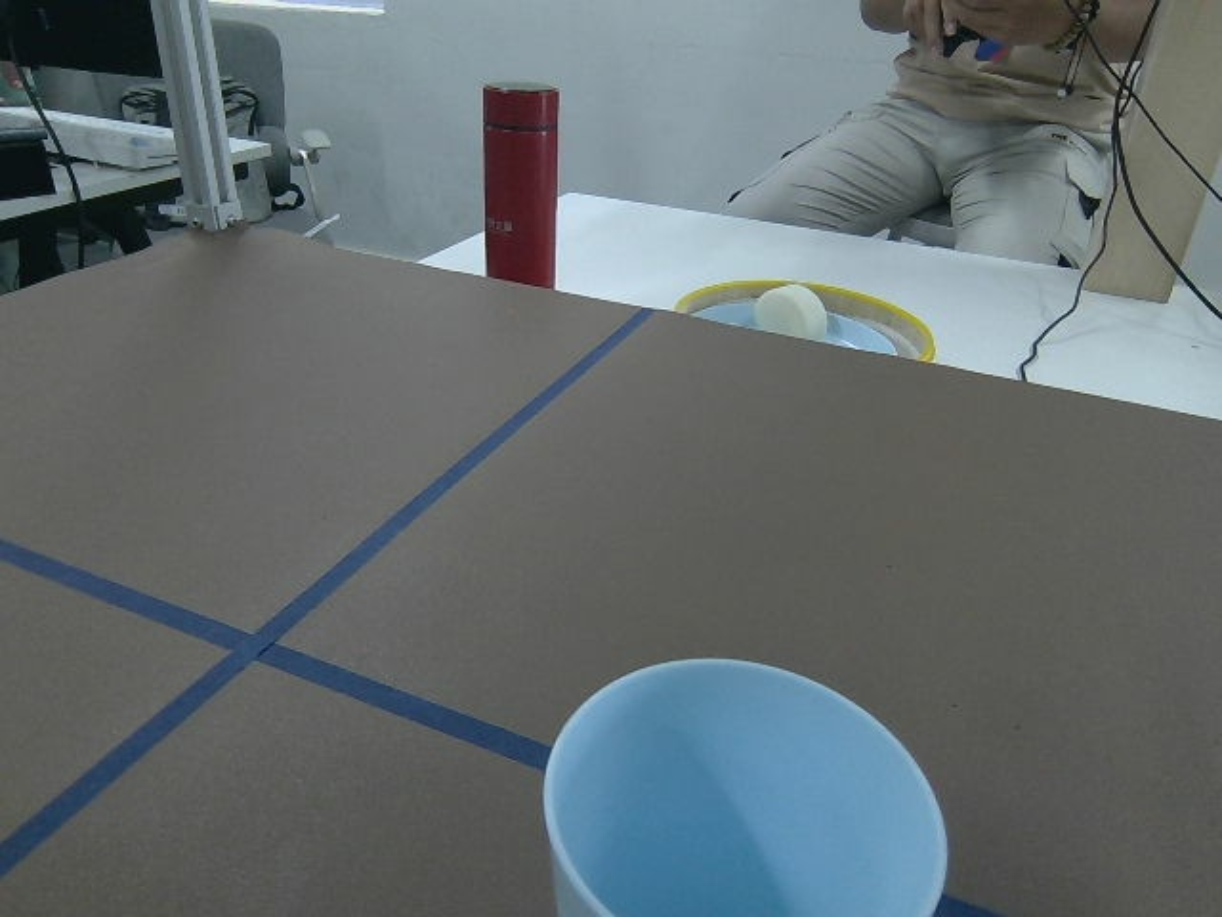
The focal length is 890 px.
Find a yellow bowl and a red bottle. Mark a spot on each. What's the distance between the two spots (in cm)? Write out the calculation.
Yellow bowl: pixel (883, 321), depth ≈ 79.1 cm
Red bottle: pixel (520, 182), depth ≈ 75.6 cm
Gap across the image ≈ 33.9 cm
Depth gap = 79.1 - 75.6 = 3.5 cm
Total distance = √(gap across the image² + depth gap²) = √(33.9² + 3.5²) = 34.1 cm
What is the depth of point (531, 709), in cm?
30.5
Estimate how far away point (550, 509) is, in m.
0.41
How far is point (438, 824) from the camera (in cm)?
26.4
